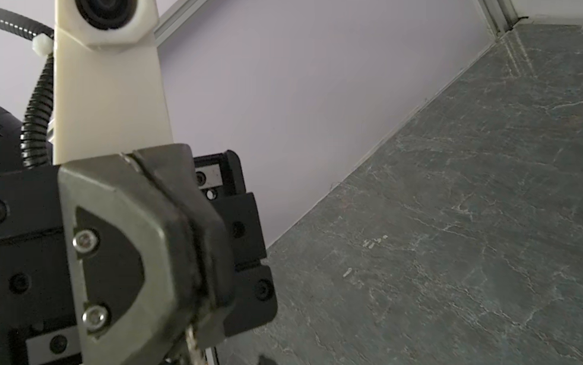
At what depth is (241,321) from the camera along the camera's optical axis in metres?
0.151

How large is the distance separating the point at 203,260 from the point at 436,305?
18.08 inches

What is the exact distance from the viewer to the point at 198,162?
169 millimetres

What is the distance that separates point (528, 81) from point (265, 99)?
0.382 metres

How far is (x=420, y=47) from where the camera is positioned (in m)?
0.761

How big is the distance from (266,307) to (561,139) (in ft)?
1.670

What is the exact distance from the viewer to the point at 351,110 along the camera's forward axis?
2.458ft

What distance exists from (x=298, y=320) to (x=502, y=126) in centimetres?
37.5

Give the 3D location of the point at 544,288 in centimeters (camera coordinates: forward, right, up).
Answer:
(43.7, 23.3, -9.1)

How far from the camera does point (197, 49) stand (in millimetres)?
623

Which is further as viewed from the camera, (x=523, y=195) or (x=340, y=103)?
(x=340, y=103)

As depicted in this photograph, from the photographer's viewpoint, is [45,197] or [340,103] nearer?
[45,197]

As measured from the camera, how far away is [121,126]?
136mm

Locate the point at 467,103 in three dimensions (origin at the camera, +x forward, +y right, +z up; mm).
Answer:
(680, 266, 119)

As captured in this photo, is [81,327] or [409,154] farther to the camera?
[409,154]

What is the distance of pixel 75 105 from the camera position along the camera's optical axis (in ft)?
0.421

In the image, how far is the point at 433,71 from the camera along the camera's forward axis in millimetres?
783
